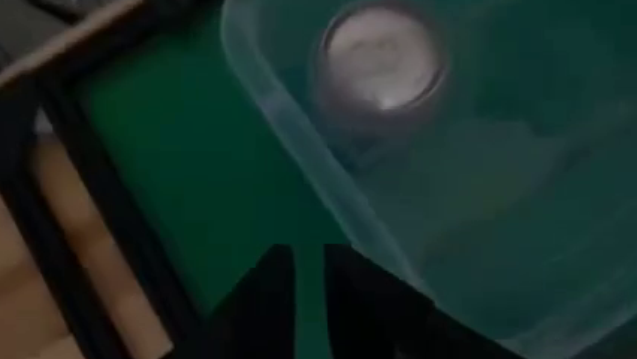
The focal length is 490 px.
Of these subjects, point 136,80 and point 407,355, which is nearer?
point 407,355

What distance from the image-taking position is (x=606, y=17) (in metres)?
0.359

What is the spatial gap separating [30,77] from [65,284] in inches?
5.88

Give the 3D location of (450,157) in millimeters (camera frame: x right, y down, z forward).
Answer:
(88, -14, 340)

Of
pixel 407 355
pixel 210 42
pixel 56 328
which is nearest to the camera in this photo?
pixel 407 355

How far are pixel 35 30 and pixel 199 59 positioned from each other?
1152 millimetres

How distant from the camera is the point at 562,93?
35.0 centimetres

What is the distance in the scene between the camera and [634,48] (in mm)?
356

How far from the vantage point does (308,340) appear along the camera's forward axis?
323 mm

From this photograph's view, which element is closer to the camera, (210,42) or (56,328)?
(56,328)

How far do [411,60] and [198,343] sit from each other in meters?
0.184

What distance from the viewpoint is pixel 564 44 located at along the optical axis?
0.356 meters

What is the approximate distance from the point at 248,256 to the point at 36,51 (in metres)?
0.222

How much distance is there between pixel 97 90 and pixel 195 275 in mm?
154

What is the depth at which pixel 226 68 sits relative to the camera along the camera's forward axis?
0.346 m

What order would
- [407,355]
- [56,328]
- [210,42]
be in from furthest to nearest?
[210,42], [56,328], [407,355]

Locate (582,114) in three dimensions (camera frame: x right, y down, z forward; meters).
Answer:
(0.176, -0.044, 0.349)

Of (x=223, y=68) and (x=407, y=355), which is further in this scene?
(x=223, y=68)

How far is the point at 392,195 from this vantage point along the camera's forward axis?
0.334m

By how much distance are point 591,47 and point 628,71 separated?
29 millimetres

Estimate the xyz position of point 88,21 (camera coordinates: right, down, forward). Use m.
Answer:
(-0.171, -0.117, 0.342)

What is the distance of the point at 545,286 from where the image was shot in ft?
1.083

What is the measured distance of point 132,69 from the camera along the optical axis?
343 mm
